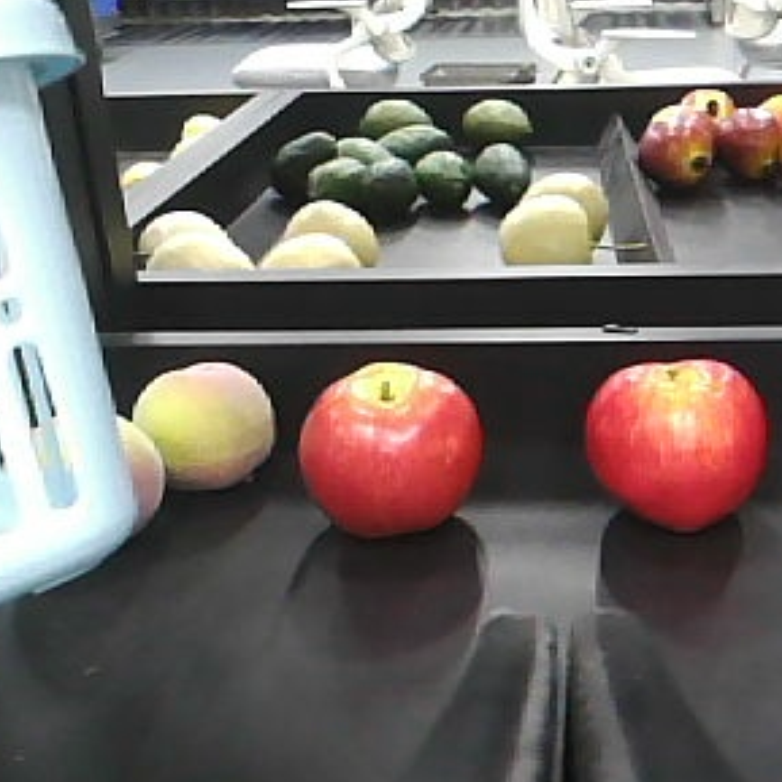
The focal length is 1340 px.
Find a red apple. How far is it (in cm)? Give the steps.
Pixel: (677, 431)
Edge pixels: (588, 446), (767, 446)
Apparent size = 767 - 588 = 179 px
Physical size ~ 9.6 cm
Depth = focal length * physical size / apparent size = 1340 * 9.6 / 179 = 71.9 cm
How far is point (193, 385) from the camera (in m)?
0.780
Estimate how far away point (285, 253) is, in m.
0.997
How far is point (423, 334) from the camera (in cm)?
83.5
